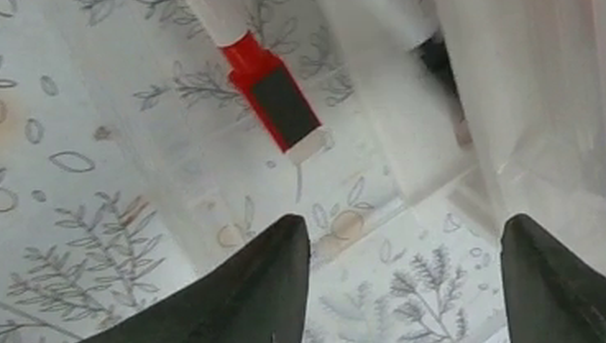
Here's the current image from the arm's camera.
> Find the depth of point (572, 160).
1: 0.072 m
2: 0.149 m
2
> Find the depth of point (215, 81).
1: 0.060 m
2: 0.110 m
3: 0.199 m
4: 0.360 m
3
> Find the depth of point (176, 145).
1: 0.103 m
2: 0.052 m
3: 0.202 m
3
